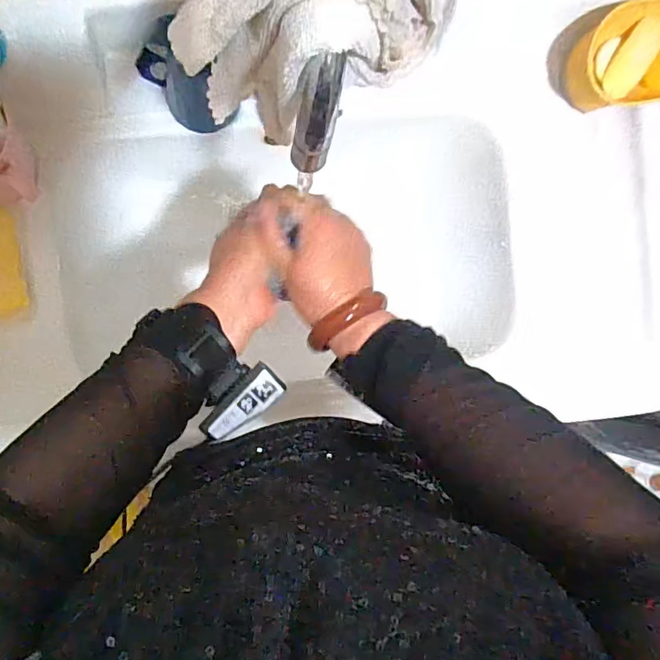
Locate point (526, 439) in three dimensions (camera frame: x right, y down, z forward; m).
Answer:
(0.118, 0.070, 0.339)

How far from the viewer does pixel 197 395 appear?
355 mm

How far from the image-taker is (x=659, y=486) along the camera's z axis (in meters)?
1.50

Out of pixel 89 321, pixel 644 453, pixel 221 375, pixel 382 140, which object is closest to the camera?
pixel 221 375

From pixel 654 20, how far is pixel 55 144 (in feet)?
1.99

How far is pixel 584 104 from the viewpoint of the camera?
622 millimetres

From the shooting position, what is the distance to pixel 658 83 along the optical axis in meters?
0.59

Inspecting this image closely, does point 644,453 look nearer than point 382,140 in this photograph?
No

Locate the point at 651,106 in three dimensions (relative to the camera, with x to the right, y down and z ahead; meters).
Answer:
(0.319, -0.224, 0.608)

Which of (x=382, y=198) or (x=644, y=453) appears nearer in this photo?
(x=382, y=198)

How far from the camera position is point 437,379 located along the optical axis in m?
0.38

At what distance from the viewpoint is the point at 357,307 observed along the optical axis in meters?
0.40

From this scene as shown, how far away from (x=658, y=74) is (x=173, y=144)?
0.49m

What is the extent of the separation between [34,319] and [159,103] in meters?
0.27

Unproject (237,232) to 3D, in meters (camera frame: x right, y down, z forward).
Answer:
(-0.076, -0.076, 0.404)

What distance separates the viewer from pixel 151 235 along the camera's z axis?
58.5cm

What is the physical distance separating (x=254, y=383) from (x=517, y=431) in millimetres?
180

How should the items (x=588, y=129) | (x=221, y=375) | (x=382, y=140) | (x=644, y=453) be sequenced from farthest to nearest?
1. (x=644, y=453)
2. (x=382, y=140)
3. (x=588, y=129)
4. (x=221, y=375)

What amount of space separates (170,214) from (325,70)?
1.194ft

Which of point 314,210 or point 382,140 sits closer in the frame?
point 314,210

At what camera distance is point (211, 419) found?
365 mm

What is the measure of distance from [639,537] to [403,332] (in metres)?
0.18

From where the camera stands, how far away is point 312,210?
1.263ft
